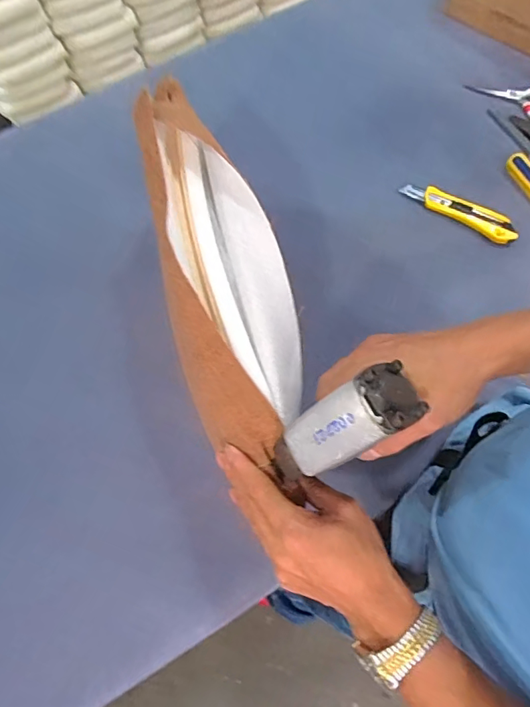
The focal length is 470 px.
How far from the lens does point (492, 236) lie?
671 millimetres

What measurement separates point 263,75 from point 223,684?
127.8 cm

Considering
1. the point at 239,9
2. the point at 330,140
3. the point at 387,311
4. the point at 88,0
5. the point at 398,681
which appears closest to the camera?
the point at 398,681

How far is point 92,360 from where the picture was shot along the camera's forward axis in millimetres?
608

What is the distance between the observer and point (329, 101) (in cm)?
76.5

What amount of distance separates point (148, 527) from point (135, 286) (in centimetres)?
29.8

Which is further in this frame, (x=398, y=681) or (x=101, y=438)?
(x=101, y=438)

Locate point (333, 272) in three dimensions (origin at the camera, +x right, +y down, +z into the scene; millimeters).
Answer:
(95, -113, 657)

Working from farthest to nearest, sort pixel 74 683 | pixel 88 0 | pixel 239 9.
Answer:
pixel 239 9 → pixel 88 0 → pixel 74 683

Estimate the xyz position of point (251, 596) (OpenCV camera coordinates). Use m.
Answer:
(-0.014, 0.269, 0.525)

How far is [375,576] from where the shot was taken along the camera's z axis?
1.109 ft

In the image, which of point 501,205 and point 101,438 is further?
point 501,205

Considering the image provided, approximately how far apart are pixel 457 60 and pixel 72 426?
2.771ft

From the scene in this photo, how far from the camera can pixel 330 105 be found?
0.763 m

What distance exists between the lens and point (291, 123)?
2.452 feet

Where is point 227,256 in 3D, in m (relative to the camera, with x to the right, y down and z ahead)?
(-0.033, -0.088, 0.426)

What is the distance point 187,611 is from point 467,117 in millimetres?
812

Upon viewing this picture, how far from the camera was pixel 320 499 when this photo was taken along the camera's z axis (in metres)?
0.376

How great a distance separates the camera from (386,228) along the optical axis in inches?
26.22

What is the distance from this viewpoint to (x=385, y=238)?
0.662 metres

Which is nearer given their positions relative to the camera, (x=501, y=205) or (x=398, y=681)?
(x=398, y=681)

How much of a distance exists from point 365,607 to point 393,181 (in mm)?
581

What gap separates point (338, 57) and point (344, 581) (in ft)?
2.730
